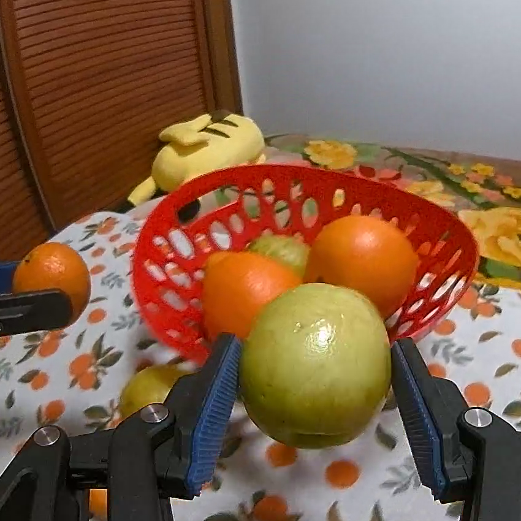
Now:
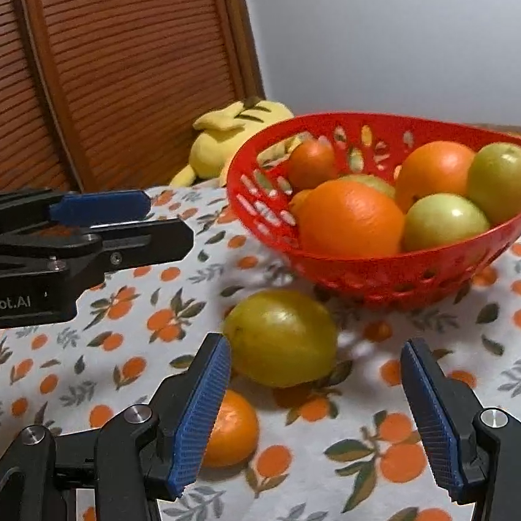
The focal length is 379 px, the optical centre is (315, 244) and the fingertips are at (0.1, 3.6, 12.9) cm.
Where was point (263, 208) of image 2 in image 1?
[174, 270]
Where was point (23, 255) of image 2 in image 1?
out of view
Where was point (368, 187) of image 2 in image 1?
[277, 260]
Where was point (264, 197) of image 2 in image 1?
[178, 257]
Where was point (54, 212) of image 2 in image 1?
out of view
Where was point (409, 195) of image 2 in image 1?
[315, 275]
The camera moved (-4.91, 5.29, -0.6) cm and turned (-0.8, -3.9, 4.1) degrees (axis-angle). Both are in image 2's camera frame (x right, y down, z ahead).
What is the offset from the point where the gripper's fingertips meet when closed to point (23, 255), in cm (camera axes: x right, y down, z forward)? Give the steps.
Same point in image 1: out of view, so can't triangulate
Estimated depth ≈ 11.0 cm
Right of the camera ≈ -10.9 cm
Down from the camera ≈ 0.4 cm
From the fingertips = (right, down, depth) − fingertips = (-10.9, 0.4, 11.0) − (0.1, 3.6, 12.9) = (-11.0, -3.2, -1.9) cm
Between the fingers? no
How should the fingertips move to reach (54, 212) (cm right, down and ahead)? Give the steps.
Same point in image 1: out of view, so can't triangulate
Estimated depth ≈ 17.2 cm
Right of the camera ≈ -14.4 cm
Down from the camera ≈ -1.8 cm
From the fingertips = (right, down, depth) − fingertips = (-14.4, -1.8, 17.2) − (0.1, 3.6, 12.9) = (-14.5, -5.4, 4.3) cm
Between the fingers? no
